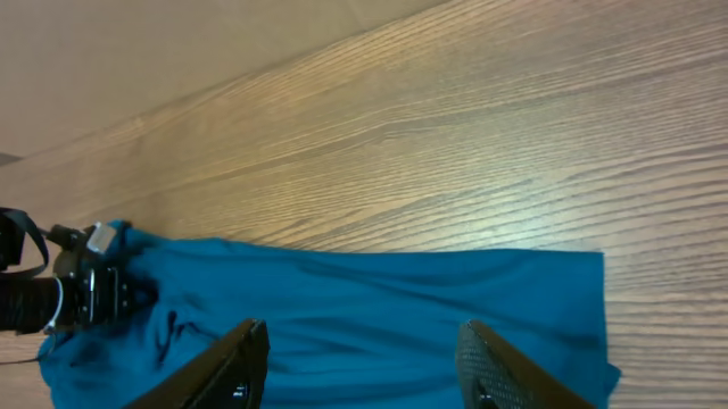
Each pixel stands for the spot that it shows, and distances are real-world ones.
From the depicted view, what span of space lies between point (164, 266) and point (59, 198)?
1.261 ft

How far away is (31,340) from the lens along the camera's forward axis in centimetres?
63.0

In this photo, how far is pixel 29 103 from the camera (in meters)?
0.628

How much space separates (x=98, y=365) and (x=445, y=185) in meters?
0.527

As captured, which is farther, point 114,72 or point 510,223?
point 114,72

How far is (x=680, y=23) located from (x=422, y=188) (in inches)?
11.60

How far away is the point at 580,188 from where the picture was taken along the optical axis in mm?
352

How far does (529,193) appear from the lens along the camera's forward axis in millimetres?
369

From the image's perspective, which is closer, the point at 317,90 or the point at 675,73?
the point at 675,73

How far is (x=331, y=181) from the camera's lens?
469 millimetres

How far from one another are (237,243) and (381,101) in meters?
0.267

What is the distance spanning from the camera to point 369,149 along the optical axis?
459 millimetres

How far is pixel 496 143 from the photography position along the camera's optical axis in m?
0.396

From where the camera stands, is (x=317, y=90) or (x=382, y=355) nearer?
(x=382, y=355)

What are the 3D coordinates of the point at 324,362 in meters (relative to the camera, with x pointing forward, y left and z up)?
(0.388, 0.038, -0.169)

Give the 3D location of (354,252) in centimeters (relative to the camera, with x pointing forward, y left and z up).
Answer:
(43.0, 0.7, -5.8)

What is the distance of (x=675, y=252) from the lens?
310 mm

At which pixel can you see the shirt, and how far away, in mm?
(374,295), 390 mm
